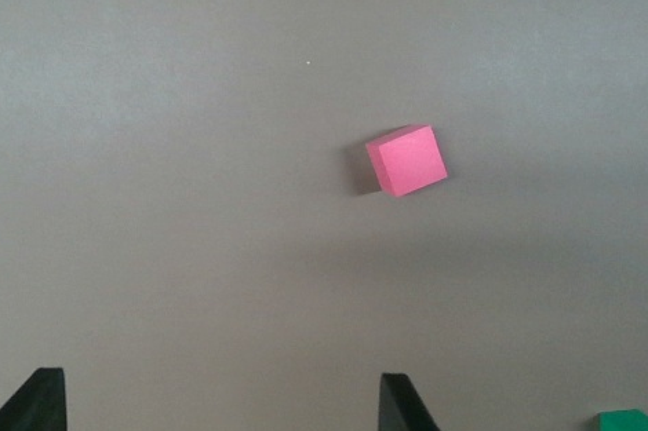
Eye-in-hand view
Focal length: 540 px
**How far are you from the red cube at [407, 160]? Measure from the fingertips.
Options: 0.445 meters | 0.246 meters | 0.806 meters**
0.445 meters

